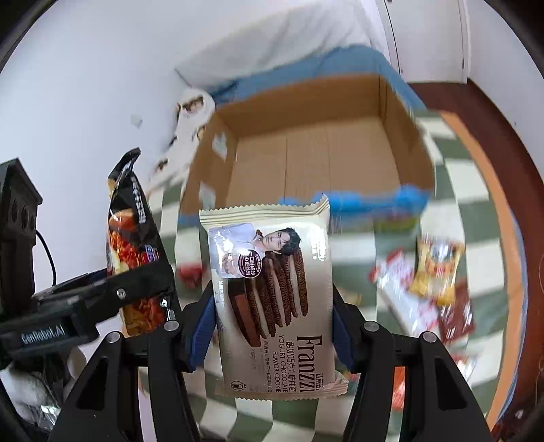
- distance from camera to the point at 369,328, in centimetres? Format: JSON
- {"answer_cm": 7}
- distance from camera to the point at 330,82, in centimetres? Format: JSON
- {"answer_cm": 30}
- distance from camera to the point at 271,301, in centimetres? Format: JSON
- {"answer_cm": 10}
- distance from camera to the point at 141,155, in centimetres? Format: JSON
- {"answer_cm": 108}
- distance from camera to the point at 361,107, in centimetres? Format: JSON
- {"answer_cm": 34}
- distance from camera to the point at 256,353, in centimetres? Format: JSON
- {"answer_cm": 10}
